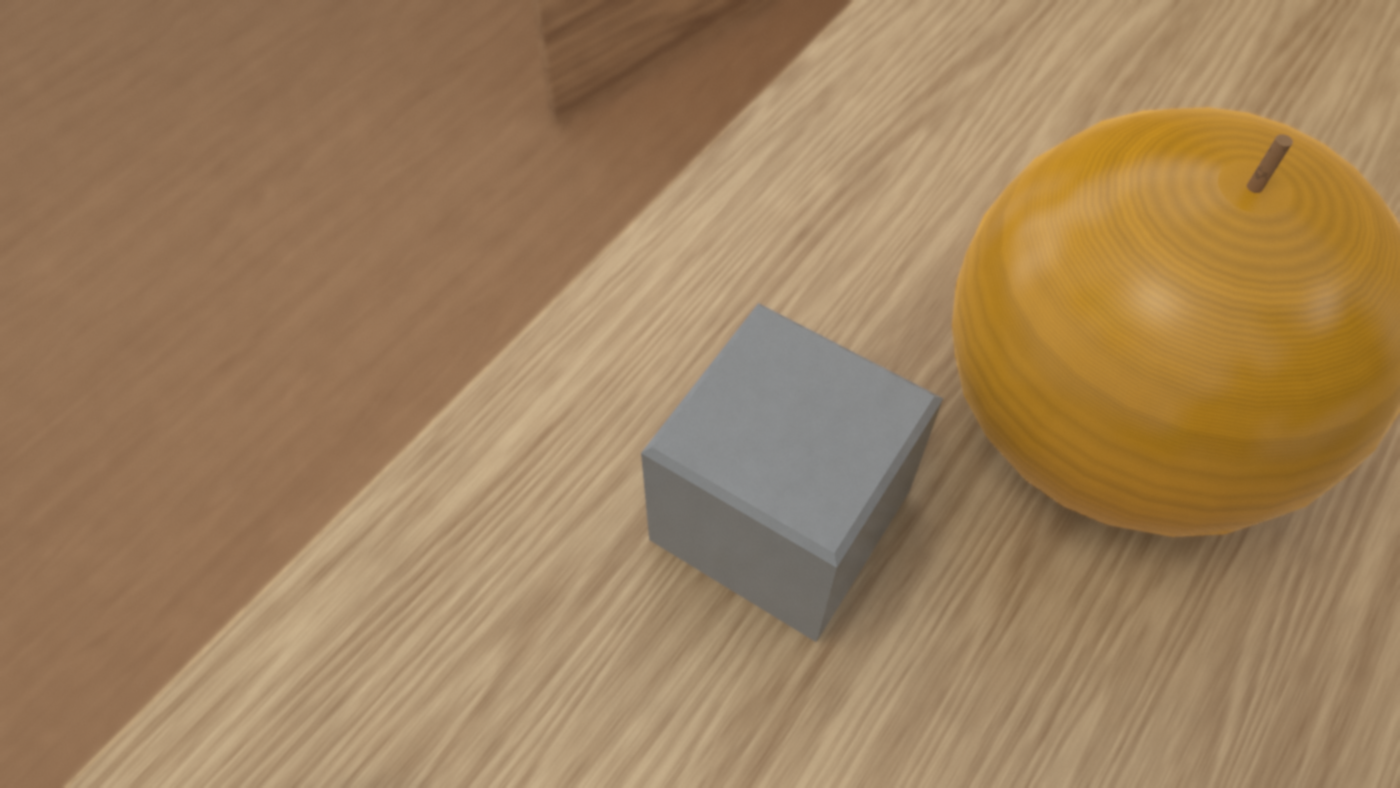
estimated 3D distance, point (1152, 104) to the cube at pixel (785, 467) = 171 mm
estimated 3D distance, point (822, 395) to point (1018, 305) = 37 mm
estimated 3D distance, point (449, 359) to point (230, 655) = 931 mm
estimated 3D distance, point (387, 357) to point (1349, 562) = 1012 mm
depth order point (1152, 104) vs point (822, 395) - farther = point (1152, 104)
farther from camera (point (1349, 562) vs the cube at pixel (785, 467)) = point (1349, 562)
